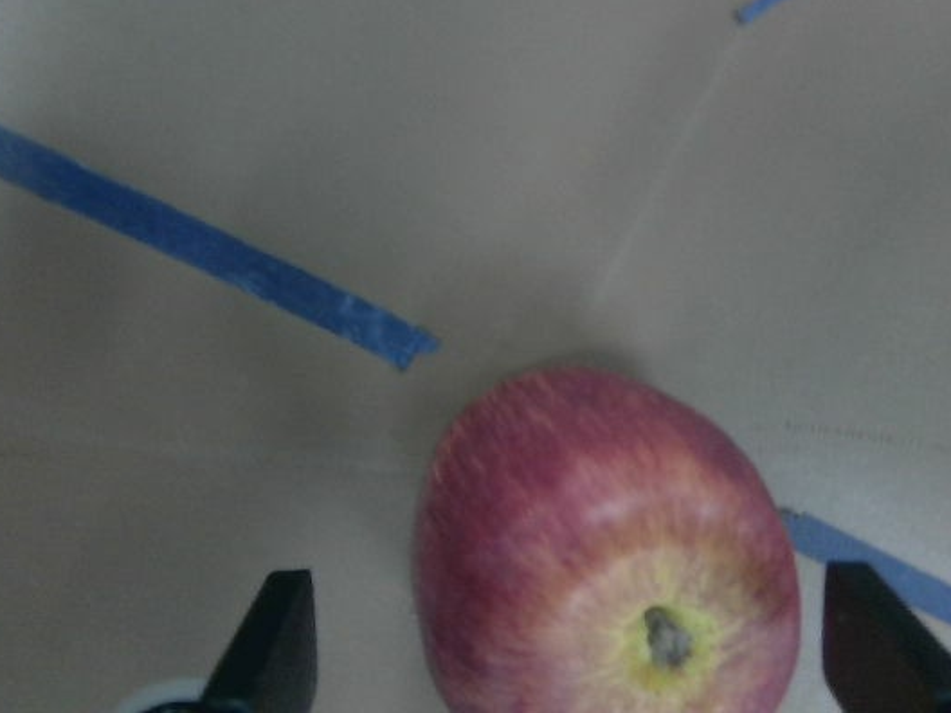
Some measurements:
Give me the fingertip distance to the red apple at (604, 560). 26 mm.
